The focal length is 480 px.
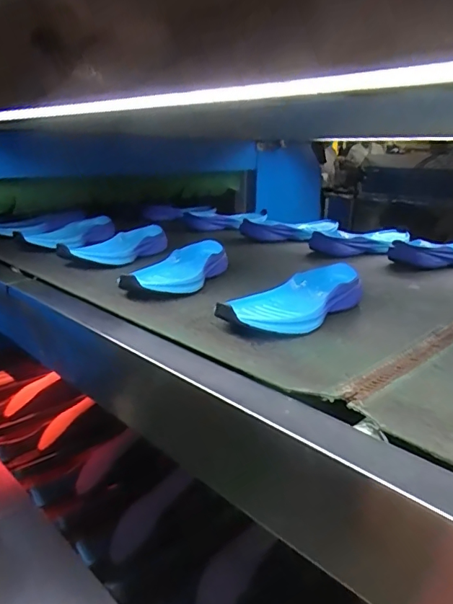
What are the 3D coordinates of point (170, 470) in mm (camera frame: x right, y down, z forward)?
(-106, 320, 914)

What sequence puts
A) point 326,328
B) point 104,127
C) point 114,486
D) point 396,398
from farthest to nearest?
1. point 114,486
2. point 104,127
3. point 326,328
4. point 396,398

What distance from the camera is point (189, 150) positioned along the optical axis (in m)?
1.053

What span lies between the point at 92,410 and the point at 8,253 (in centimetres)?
43.2

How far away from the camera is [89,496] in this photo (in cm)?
96.5

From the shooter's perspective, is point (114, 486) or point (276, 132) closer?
point (114, 486)

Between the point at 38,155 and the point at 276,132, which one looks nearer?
the point at 38,155

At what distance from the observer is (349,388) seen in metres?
0.413

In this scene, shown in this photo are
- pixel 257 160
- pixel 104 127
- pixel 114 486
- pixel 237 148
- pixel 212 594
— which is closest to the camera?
pixel 212 594

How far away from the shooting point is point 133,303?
643 millimetres

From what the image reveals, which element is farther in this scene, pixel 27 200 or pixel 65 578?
pixel 27 200

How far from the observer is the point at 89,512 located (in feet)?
3.029

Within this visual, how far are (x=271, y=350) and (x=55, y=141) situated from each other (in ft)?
1.903

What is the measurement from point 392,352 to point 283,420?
0.185 metres

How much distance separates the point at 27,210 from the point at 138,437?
1.752 ft

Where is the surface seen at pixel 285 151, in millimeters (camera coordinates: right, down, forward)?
(168, -429, 1373)

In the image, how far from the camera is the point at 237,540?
0.786 m

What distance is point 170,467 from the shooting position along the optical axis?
919 millimetres

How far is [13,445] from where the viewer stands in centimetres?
114.7

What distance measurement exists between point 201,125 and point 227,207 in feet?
1.332

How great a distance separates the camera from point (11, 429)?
47.75 inches

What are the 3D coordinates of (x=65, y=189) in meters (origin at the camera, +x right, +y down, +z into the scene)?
(-0.336, -0.233, 1.002)

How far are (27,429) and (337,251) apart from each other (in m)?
0.861
